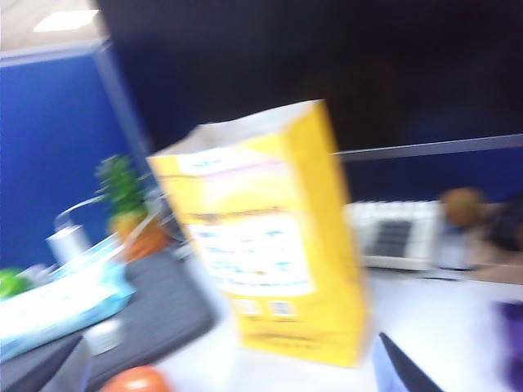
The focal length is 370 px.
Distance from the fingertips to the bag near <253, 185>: 24.2cm.
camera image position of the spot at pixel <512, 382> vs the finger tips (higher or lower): Lower.
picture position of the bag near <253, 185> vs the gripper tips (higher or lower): Higher.
